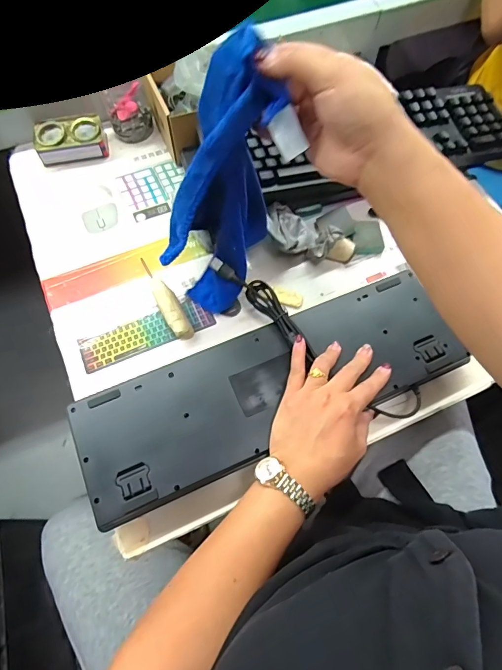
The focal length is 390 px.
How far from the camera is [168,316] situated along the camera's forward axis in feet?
1.54

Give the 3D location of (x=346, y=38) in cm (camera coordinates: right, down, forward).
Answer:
(16.9, -52.2, 69.2)

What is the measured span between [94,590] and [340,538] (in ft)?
1.13

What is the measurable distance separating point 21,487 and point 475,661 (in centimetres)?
121.8

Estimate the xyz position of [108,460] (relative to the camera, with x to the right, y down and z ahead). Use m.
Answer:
(-0.143, 0.126, 0.394)

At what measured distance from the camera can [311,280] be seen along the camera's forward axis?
52.3 cm

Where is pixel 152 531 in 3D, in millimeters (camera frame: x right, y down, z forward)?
(-101, 202, 405)

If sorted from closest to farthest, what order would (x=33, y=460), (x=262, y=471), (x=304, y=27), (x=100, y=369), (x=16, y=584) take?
(x=262, y=471), (x=100, y=369), (x=304, y=27), (x=16, y=584), (x=33, y=460)

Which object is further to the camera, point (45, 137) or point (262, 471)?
point (45, 137)

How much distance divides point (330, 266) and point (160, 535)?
0.39 m

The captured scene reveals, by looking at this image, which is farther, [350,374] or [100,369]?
[100,369]

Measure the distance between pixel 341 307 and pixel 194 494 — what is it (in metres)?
0.27

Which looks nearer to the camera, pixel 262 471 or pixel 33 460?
pixel 262 471

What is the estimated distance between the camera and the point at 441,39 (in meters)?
1.50

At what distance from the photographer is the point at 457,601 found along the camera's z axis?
6.98 inches

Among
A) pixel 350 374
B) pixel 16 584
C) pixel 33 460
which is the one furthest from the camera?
pixel 33 460

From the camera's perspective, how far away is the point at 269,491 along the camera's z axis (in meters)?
0.35

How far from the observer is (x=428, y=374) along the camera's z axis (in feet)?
1.45

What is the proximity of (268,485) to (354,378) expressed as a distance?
137mm

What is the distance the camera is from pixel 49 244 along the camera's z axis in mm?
534

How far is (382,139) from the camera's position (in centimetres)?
27.6

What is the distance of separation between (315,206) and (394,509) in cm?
40.4

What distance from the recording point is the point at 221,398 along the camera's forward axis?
424mm
